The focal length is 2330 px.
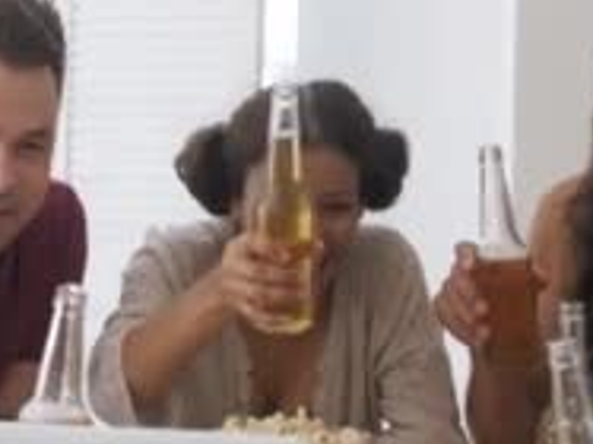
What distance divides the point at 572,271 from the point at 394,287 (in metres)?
0.23

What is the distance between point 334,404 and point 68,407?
31.6 inches

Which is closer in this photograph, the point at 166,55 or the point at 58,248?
the point at 58,248

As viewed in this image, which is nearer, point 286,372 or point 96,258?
point 286,372

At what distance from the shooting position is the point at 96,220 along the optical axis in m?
4.41

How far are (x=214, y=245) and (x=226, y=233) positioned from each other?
4cm

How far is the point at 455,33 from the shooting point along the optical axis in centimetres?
419

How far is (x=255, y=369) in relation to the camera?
277cm

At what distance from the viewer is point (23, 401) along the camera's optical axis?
2.66 meters

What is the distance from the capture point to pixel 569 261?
285cm

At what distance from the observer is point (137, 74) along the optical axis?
4.39 meters

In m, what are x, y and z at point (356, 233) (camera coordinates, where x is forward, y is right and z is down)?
(2.82, 0.07, 0.01)

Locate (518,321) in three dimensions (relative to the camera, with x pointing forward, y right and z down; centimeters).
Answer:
(254, 24, 11)

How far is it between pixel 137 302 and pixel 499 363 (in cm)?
43

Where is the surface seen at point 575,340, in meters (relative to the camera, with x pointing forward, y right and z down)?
(1.84, 0.22, 0.09)

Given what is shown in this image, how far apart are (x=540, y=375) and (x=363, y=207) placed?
299mm

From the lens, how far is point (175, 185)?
4.39 m

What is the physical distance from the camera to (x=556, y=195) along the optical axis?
2964mm

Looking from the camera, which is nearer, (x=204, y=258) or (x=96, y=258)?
(x=204, y=258)

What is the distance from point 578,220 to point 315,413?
407 millimetres

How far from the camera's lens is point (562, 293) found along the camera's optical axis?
2.84 meters
